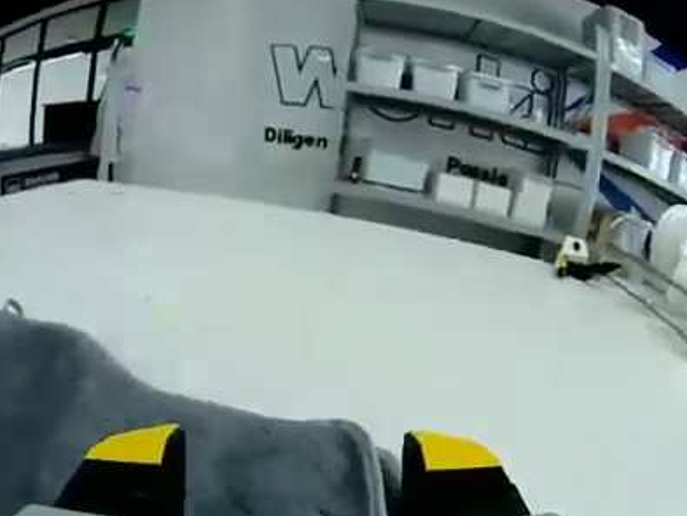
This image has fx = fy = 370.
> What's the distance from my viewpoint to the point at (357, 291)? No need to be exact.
0.5 m.
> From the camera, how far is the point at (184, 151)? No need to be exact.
2.5 m.
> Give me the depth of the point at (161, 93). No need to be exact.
2.3 m.
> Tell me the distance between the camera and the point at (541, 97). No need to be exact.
2.2 m.
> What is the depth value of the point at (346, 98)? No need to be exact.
2.4 m.
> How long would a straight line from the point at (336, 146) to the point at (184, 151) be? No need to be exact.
1.1 m.
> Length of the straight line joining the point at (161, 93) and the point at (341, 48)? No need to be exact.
1.3 m.
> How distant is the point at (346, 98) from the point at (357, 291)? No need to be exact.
2.2 m.
